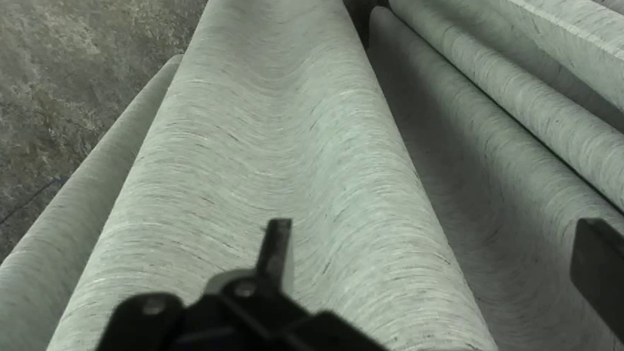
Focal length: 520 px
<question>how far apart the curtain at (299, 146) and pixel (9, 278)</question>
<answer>The curtain at (299, 146) and pixel (9, 278) are 32.1 cm apart.</answer>
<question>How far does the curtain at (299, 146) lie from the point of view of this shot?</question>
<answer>The curtain at (299, 146) lies at roughly 60.5 cm from the camera.</answer>
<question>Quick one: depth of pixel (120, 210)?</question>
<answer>Pixel (120, 210) has a depth from the camera of 44.8 cm.</answer>
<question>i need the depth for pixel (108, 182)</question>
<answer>Relative to the camera, pixel (108, 182) sits at a depth of 70.0 cm.</answer>
